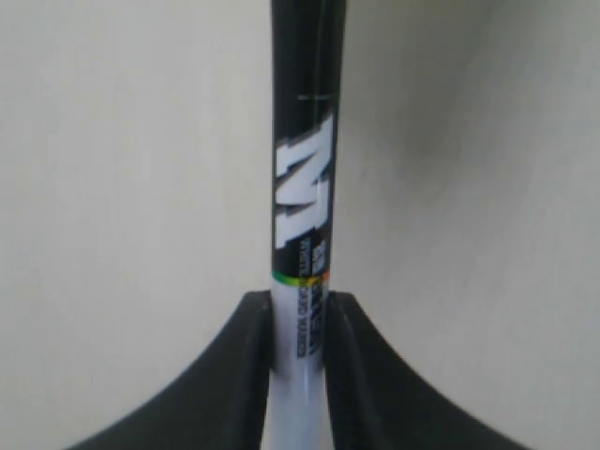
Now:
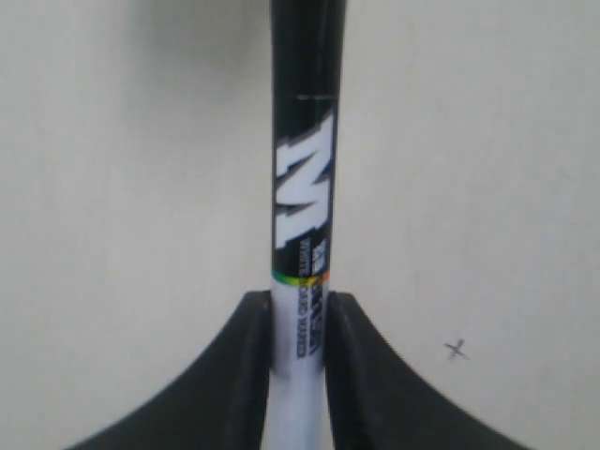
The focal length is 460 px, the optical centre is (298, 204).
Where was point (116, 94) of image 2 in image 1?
hidden
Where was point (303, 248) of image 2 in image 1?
moved
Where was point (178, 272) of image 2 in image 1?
[409, 280]
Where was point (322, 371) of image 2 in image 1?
moved
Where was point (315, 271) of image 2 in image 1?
moved
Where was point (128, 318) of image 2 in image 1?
hidden
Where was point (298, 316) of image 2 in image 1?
moved
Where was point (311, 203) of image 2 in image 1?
moved
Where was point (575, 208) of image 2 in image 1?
out of view
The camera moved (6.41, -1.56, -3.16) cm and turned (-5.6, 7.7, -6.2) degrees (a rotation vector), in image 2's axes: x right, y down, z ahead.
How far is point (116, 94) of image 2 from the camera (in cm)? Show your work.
Same point in image 1: hidden, so can't triangulate
Estimated depth: about 17.8 cm
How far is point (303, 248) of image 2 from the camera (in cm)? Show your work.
Same point in image 1: it moved, so can't triangulate
Estimated depth: about 9.2 cm
